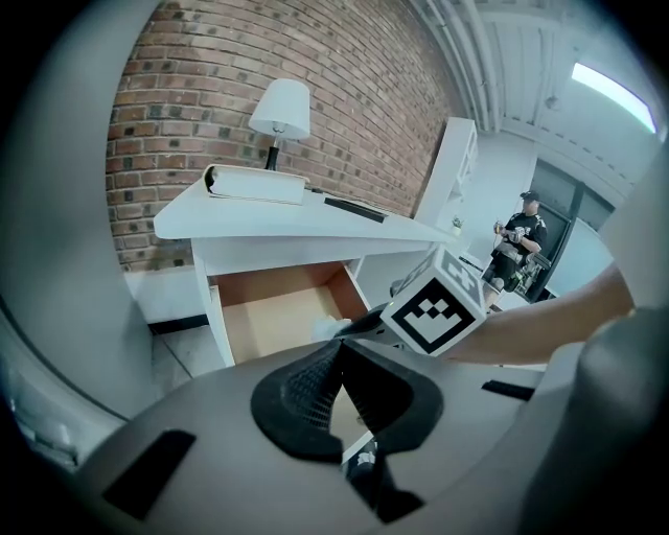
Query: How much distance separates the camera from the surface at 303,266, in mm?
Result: 343 mm
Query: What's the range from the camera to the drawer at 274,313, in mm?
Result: 329 mm
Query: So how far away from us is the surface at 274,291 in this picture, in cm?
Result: 34.0 cm
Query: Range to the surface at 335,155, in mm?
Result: 738 mm
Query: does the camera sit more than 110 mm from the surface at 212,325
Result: Yes
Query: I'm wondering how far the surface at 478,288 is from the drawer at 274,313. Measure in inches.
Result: 14.0 in
